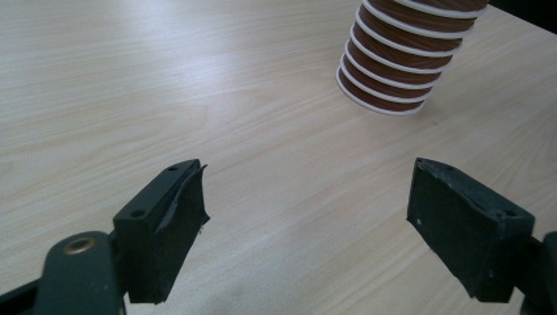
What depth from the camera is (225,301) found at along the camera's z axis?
0.453ft

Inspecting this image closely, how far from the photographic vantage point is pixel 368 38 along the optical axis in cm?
22.6

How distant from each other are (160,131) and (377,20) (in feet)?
0.59

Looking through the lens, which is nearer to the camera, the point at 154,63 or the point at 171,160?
the point at 171,160

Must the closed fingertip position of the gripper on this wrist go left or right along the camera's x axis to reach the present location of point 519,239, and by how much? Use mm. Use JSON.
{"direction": "right", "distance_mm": 45}

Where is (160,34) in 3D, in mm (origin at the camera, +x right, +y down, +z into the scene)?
(-118, -124, 285)

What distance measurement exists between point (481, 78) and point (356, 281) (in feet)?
0.97

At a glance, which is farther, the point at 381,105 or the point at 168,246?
the point at 381,105

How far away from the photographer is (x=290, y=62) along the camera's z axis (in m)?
0.28

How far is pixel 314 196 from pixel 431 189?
0.10 m

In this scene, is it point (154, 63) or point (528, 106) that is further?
point (528, 106)

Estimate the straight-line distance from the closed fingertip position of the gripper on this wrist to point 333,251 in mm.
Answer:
70

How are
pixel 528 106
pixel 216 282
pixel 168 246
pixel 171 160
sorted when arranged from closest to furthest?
pixel 168 246 < pixel 216 282 < pixel 171 160 < pixel 528 106

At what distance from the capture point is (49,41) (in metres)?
0.25

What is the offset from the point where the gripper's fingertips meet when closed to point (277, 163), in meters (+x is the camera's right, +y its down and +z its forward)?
(-0.010, -0.004, 0.085)

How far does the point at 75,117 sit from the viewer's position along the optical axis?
0.655 feet

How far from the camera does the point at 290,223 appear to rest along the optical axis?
17.0 centimetres

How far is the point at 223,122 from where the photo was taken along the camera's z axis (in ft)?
0.71

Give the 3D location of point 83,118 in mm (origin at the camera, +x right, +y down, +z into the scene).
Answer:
(-138, -28, 200)

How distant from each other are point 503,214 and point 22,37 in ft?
1.17

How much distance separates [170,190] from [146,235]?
0.01 metres

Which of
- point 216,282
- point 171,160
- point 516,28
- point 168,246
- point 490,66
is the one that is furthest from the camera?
point 516,28

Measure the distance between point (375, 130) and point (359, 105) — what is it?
0.03 metres

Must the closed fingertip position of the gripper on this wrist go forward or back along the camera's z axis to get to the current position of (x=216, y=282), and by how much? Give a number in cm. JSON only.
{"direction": "forward", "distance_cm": 2.9}

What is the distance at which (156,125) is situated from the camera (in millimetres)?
206

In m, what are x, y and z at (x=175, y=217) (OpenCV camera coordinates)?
(-0.028, 0.016, 0.076)

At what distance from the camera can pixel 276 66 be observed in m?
0.28
